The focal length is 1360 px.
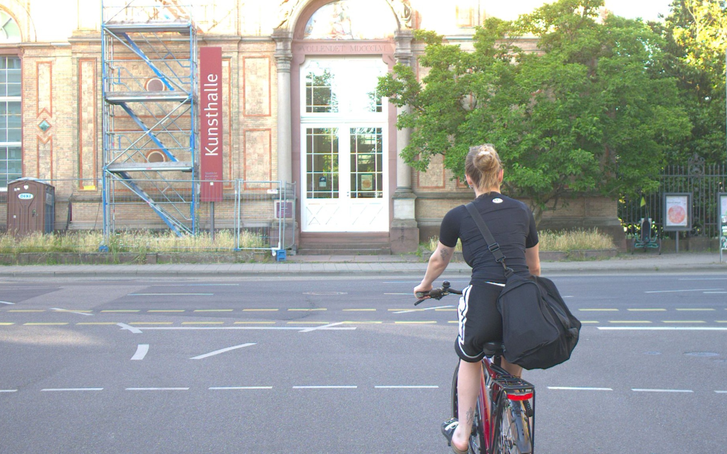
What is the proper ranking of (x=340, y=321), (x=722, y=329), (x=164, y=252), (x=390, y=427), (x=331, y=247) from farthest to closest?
1. (x=331, y=247)
2. (x=164, y=252)
3. (x=340, y=321)
4. (x=722, y=329)
5. (x=390, y=427)

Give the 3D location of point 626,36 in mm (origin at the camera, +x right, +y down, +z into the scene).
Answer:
(6817, -4919, 35373)

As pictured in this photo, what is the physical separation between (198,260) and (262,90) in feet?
22.3

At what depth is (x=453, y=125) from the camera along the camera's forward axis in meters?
37.5

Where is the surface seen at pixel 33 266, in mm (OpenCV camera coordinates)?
(-8610, 1021, 35517)

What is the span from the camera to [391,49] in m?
40.8

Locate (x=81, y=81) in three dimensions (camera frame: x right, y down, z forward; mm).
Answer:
(-8613, -4420, 41663)

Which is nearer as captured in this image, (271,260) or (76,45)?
(271,260)

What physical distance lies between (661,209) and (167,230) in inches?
628

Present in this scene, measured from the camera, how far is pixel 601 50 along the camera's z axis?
3833cm

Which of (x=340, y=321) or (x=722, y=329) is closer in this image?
(x=722, y=329)

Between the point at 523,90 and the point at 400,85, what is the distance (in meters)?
3.31

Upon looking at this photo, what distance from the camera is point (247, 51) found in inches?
1603

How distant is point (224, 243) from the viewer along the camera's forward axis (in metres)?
36.9

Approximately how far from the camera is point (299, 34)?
40.2 metres

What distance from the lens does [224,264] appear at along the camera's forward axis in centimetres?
3577

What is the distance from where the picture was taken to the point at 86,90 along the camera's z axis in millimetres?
40896

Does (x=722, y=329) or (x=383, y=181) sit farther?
(x=383, y=181)

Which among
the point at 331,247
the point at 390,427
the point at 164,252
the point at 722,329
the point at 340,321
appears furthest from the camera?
the point at 331,247

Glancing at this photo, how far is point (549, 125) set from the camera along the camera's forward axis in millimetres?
36165

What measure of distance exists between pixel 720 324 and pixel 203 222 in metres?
25.0

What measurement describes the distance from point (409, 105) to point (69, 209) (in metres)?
10.8

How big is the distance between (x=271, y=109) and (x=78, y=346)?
25958 mm
